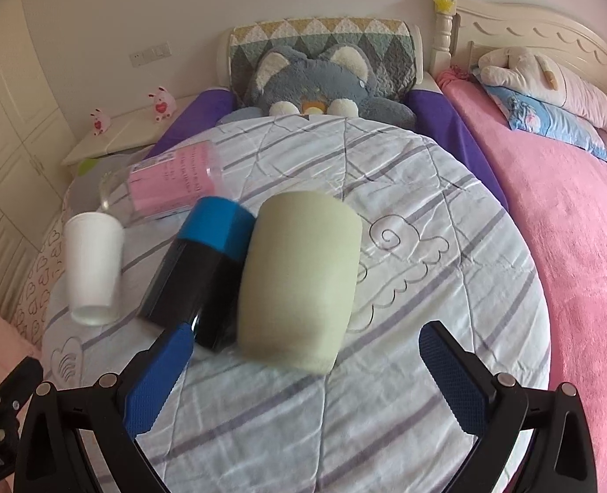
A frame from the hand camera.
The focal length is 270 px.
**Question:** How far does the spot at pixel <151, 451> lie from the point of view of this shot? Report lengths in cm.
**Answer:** 13.6 centimetres.

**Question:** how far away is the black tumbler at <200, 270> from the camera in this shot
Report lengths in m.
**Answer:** 0.166 metres.

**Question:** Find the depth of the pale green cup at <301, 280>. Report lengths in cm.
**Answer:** 14.6 centimetres.

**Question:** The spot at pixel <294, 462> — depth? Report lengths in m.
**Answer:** 0.134 metres.

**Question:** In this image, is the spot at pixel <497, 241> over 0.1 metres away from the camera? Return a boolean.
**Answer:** True

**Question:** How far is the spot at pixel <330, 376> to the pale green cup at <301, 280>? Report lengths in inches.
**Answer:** 3.0 inches.

